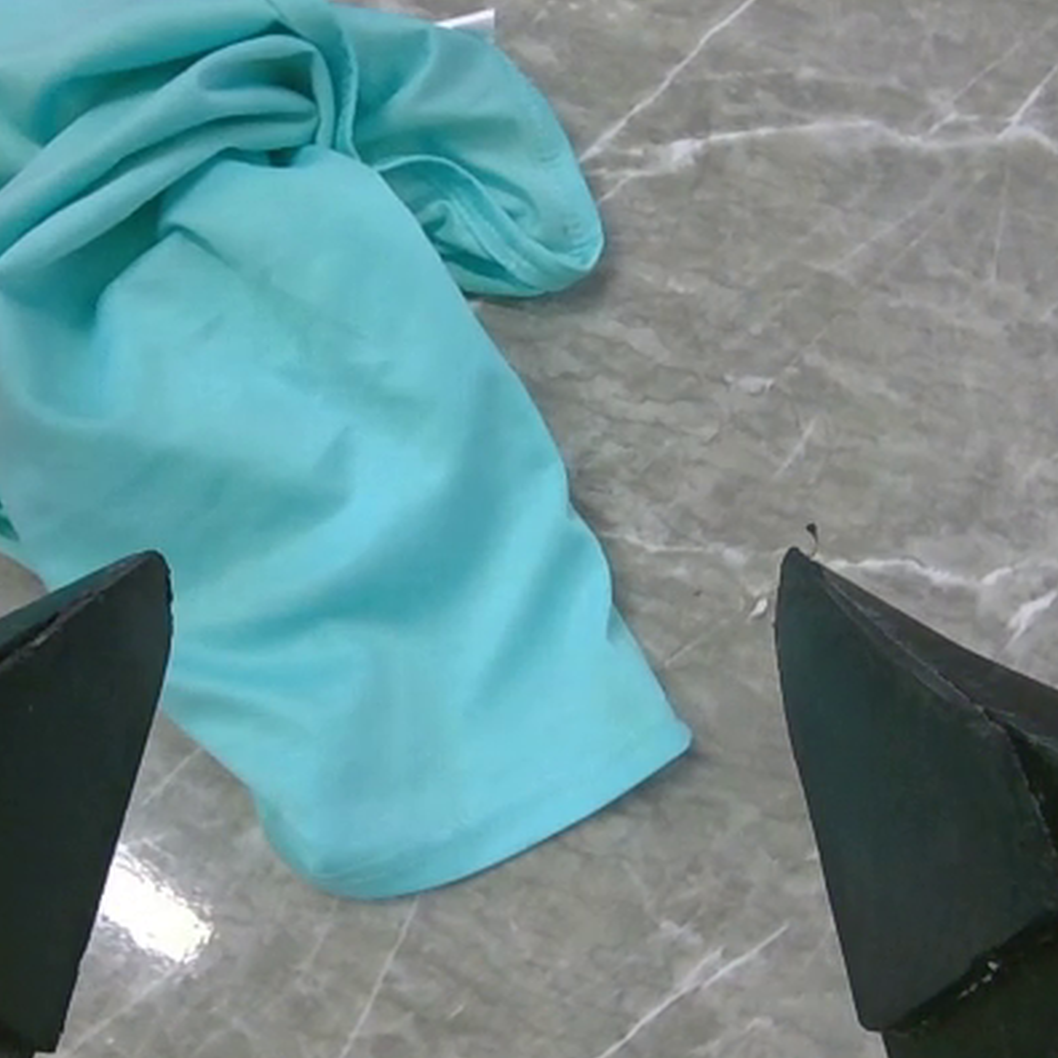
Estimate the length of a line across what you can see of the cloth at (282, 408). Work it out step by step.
True size ~ 23.3 cm
Edges: (34, 569), (595, 207)
Size in the image = sqrt((595 - 34)**2 + (569 - 207)**2) = 668 px
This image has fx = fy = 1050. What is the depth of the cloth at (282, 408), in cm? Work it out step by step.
Depth = focal length * true size / size in the image = 1050 * 23.3 / 668 = 36.6 cm
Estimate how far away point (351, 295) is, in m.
0.338
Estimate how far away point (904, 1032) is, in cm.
10.1
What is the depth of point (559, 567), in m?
0.350
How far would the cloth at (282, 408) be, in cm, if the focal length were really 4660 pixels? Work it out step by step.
Depth = focal length * true size / size in the image = 4660 * 23.3 / 668 = 162.5 cm
